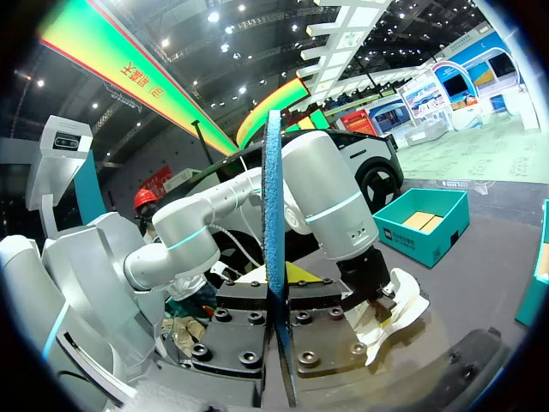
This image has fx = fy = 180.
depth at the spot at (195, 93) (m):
5.164
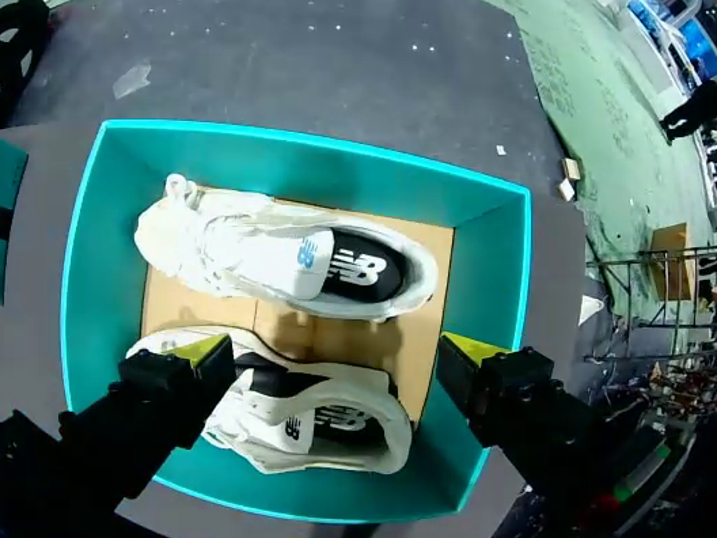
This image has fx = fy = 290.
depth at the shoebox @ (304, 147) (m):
0.182
